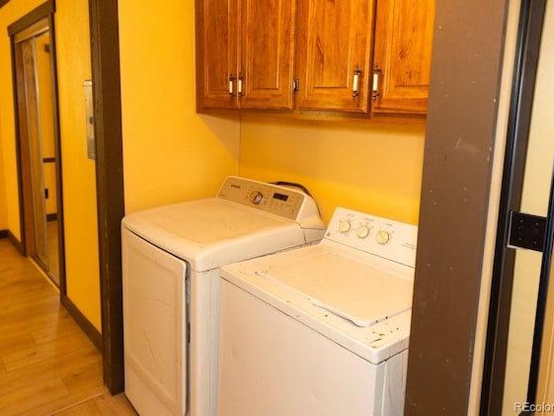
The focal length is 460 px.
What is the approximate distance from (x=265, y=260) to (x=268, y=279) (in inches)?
8.0

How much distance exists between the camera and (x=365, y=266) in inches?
65.9

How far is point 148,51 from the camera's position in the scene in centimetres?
212

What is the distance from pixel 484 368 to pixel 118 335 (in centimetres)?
171

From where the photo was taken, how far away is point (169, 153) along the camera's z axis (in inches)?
90.2

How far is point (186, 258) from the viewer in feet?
5.35

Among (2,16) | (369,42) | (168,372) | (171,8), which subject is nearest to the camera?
(369,42)

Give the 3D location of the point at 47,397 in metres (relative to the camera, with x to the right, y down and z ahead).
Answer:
(-1.12, 0.92, 2.21)

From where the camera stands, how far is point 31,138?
12.4 feet

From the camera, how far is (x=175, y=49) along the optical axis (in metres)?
2.21

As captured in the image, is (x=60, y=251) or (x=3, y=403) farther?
(x=60, y=251)

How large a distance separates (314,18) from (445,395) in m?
1.30

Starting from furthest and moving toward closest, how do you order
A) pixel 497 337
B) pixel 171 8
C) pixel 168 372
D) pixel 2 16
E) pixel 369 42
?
pixel 2 16, pixel 171 8, pixel 168 372, pixel 369 42, pixel 497 337

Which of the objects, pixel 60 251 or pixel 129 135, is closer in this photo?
pixel 129 135

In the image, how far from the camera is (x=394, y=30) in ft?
4.71

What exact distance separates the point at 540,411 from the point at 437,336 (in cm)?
42

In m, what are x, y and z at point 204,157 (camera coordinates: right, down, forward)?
(-0.38, -0.27, 2.44)

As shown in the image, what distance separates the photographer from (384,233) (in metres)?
1.71

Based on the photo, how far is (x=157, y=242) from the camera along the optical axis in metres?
1.77

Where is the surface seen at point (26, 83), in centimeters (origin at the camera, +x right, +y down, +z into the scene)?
(-205, -102, 370)

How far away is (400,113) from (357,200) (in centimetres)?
58

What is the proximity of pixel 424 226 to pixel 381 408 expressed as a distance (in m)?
0.50

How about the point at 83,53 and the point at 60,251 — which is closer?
the point at 83,53
